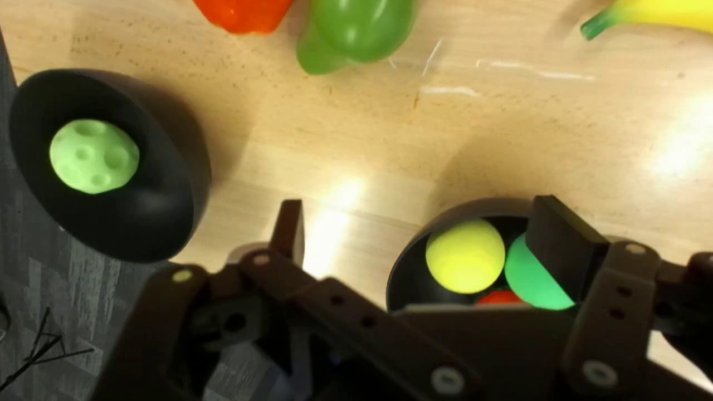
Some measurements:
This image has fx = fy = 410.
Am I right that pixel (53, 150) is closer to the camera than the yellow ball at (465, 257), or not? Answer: no
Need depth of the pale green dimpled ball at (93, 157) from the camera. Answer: 34.7 cm
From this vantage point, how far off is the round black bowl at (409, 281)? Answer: 33.9 cm
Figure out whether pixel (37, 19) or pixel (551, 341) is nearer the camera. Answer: pixel (551, 341)
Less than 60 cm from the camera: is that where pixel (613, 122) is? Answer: yes
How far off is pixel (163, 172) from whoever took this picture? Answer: 39.2 cm
